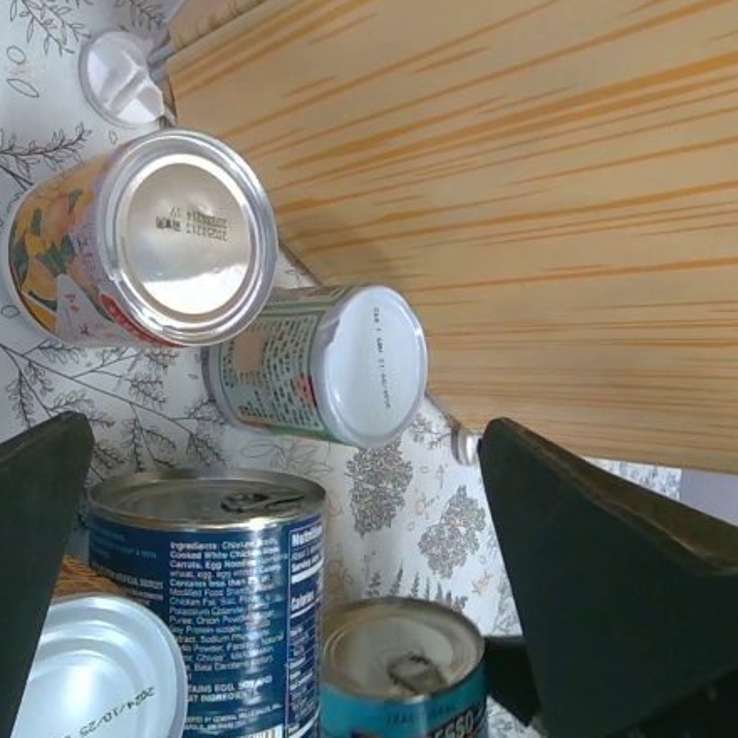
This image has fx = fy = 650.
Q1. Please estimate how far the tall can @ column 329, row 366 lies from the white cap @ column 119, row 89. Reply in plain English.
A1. approx 5.1 in

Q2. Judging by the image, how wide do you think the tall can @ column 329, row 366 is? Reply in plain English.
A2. The tall can @ column 329, row 366: about 2.3 in.

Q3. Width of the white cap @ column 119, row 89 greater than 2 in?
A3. No

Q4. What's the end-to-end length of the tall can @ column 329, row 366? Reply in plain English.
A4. 3.7 in end to end.

